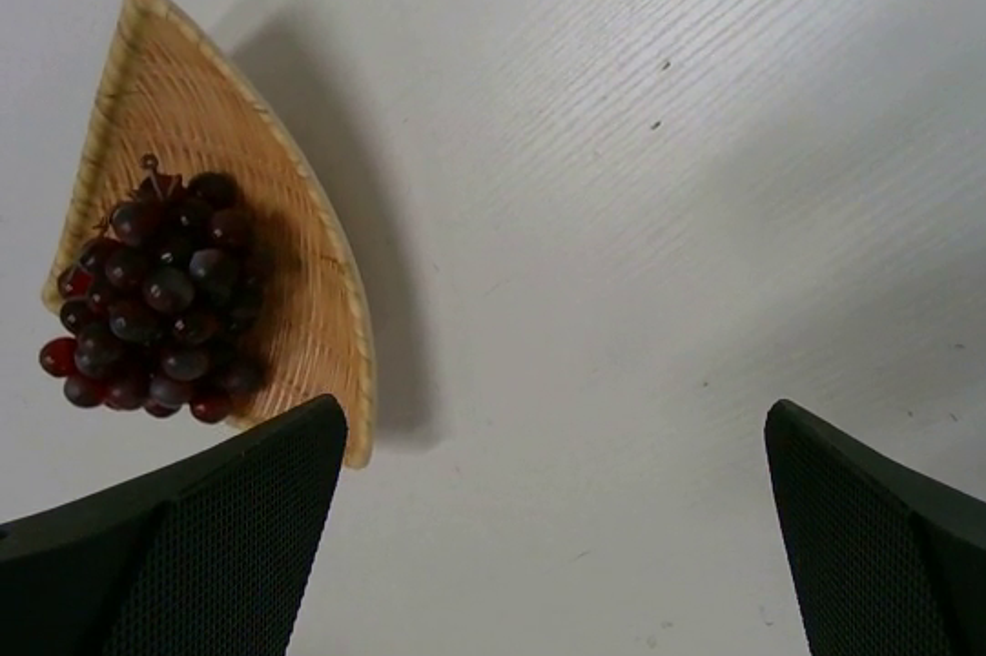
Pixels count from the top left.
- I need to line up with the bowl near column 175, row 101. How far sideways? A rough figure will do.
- left: 19 cm
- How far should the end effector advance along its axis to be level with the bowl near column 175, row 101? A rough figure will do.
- 21 cm
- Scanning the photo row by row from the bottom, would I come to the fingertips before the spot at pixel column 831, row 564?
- no
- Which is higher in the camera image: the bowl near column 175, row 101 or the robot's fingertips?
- the bowl near column 175, row 101
